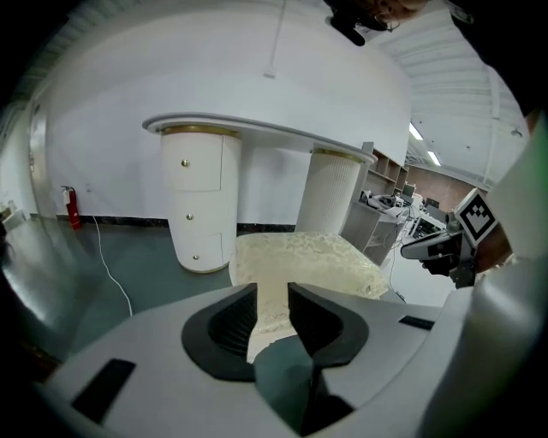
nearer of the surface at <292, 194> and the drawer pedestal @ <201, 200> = The drawer pedestal @ <201, 200>.
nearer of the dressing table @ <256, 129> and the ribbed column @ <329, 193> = The dressing table.
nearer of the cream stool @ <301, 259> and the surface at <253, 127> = The cream stool @ <301, 259>.
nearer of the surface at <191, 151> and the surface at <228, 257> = The surface at <191, 151>.
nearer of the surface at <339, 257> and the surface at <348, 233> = The surface at <339, 257>.
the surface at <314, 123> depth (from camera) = 864mm.
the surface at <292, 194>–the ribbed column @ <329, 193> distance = 488mm.
